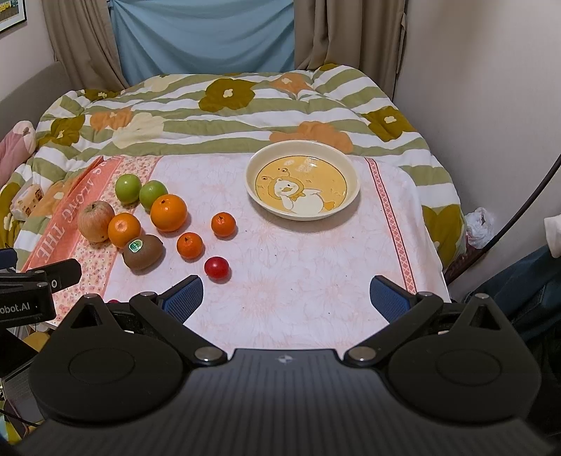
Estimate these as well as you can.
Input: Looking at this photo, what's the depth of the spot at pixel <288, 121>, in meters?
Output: about 0.926 m
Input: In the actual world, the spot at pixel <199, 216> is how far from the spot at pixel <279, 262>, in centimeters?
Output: about 15.9 cm
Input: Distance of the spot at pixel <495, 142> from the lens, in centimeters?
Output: about 68.4 cm
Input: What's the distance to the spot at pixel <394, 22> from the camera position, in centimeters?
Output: about 105.3 cm
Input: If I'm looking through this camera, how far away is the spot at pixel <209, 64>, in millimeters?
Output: about 1398 mm
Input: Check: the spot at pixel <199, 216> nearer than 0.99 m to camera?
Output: yes
